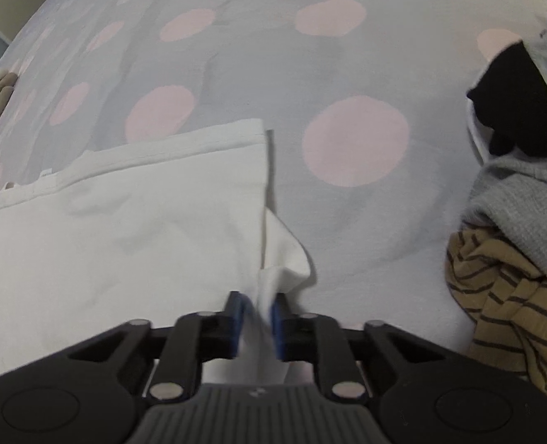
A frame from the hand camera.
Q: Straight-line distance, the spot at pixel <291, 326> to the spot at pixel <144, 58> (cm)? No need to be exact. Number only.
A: 33
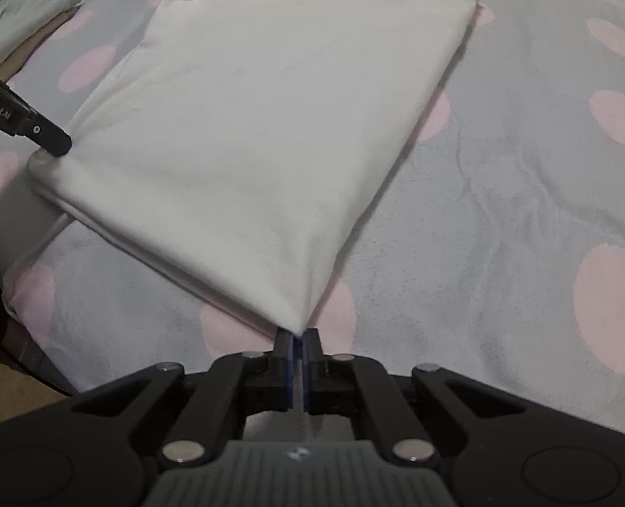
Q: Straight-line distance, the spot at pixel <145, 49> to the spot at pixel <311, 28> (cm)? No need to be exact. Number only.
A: 14
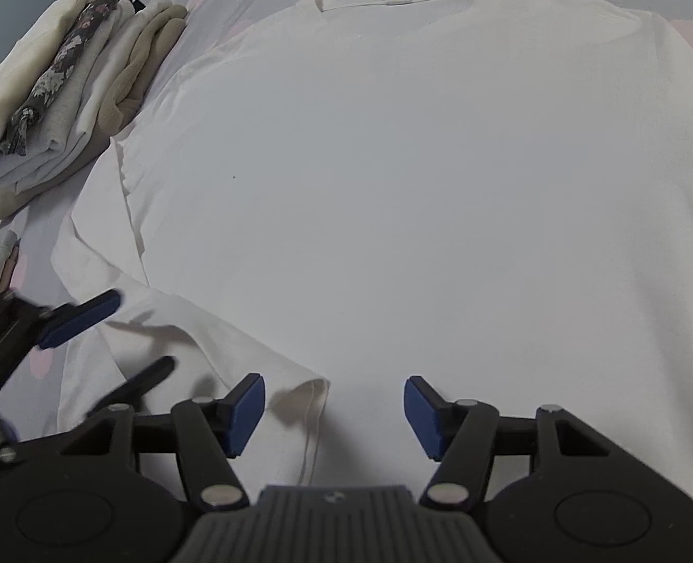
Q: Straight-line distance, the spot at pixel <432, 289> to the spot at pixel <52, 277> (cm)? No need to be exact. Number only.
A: 43
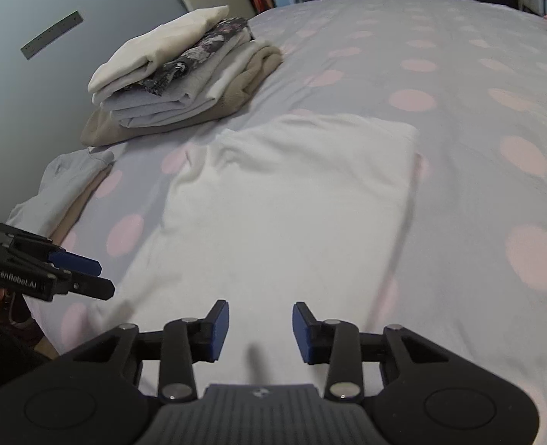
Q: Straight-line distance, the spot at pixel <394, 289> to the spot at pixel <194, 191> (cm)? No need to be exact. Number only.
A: 24
